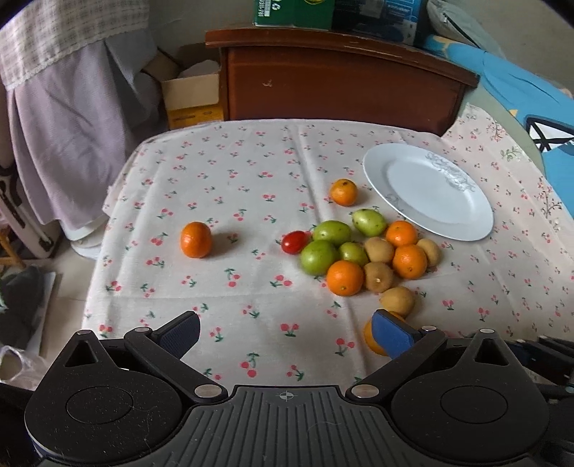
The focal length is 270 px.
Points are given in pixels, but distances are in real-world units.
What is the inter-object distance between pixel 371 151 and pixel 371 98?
0.440ft

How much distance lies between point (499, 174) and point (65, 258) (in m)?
1.070

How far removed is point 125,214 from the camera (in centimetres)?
26.3

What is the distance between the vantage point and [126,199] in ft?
0.925

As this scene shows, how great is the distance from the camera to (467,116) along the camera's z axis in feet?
1.268

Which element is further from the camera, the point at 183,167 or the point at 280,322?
the point at 183,167

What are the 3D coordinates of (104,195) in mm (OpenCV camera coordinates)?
(-410, -118, 491)

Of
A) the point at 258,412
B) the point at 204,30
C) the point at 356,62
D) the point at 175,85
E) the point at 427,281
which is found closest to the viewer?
the point at 258,412

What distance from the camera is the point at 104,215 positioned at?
1.690 feet

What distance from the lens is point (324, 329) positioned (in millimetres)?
202

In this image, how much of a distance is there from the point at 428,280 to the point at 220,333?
7.72 inches

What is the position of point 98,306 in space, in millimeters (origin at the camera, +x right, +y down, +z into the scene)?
(-167, 51, 190)

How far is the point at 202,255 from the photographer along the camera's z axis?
23.0 centimetres

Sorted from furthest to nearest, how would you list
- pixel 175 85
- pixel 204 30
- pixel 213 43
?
1. pixel 204 30
2. pixel 175 85
3. pixel 213 43

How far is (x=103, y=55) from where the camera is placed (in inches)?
11.95

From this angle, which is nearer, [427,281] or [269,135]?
[427,281]

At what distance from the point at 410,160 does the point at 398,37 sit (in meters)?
0.376

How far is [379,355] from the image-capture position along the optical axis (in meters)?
0.186

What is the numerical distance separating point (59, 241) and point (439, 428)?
97.5cm

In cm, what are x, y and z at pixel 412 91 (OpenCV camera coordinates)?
(22.8, -28.5, 38.8)

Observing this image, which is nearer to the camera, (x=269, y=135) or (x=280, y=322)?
(x=280, y=322)

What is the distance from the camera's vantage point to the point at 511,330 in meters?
0.195

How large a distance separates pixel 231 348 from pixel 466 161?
1.643 feet
